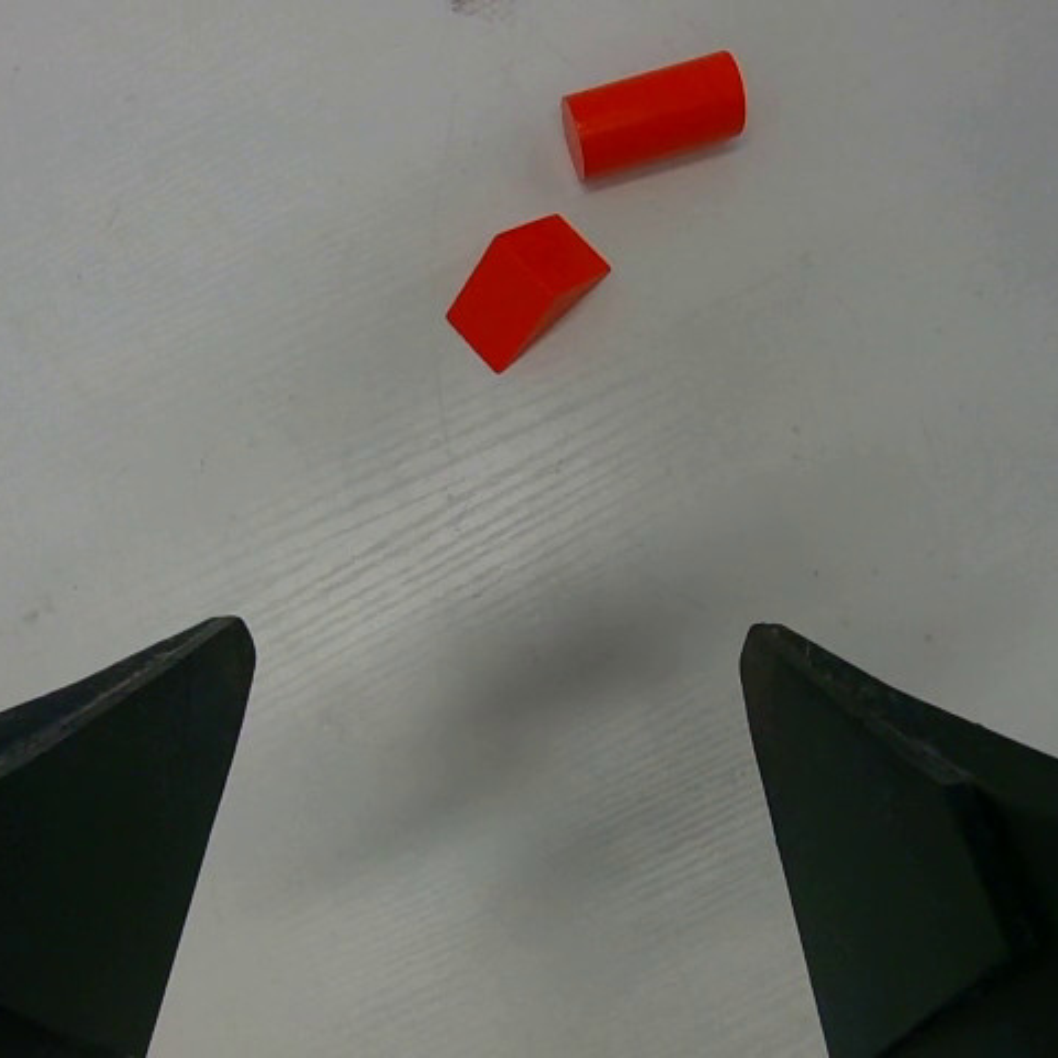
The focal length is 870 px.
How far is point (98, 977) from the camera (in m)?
0.099
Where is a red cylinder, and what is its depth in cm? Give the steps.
Position in the image: (679, 109)
Endpoints: (567, 141), (744, 89)
Size in pixels = sqrt((744 - 567)**2 + (141 - 89)**2) = 184 px
Real size ~ 5.3 cm
Depth = focal length * real size / size in pixels = 870 * 5.3 / 184 = 25.1 cm
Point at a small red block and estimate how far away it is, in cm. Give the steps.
Position in the image: (538, 265)
Endpoints: (463, 338), (576, 233)
Size in pixels = sqrt((576 - 463)**2 + (338 - 233)**2) = 154 px
Real size ~ 4.5 cm
Depth = focal length * real size / size in pixels = 870 * 4.5 / 154 = 25.4 cm
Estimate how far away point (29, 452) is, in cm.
26.5
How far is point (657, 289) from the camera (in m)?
0.264
